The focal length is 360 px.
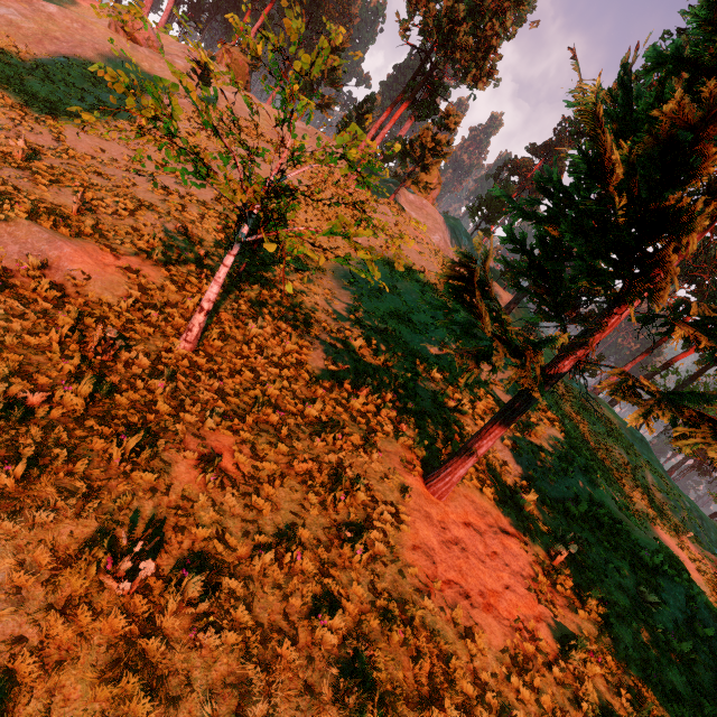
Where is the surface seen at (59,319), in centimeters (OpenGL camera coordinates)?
(-651, 84, -782)

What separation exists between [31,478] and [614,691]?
10.4 meters

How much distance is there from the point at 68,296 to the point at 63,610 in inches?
299

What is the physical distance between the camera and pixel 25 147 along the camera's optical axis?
15.5m

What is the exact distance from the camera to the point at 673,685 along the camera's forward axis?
7652mm

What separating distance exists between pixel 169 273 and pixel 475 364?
10146 millimetres

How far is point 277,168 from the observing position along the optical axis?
303 inches

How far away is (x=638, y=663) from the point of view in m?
7.58

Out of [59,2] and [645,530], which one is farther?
[59,2]

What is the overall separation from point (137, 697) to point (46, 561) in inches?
71.6

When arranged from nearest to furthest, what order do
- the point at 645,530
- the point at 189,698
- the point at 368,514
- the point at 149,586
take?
the point at 189,698 → the point at 149,586 → the point at 368,514 → the point at 645,530

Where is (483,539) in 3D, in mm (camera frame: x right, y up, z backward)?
(2964, -4294, -8508)

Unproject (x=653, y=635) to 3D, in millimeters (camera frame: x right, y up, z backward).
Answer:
(7057, -6629, -8570)

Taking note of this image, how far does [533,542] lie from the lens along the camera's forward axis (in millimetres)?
9539

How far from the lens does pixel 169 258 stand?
11867mm

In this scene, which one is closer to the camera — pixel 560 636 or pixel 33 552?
pixel 33 552

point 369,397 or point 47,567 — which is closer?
point 47,567

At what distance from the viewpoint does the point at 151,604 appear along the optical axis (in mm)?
4469

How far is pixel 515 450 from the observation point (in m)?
12.0

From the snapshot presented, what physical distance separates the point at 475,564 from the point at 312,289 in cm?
1200

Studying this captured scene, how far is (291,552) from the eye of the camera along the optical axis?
5836 millimetres

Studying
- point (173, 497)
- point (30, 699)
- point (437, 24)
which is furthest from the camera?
point (437, 24)

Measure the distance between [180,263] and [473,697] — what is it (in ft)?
43.6
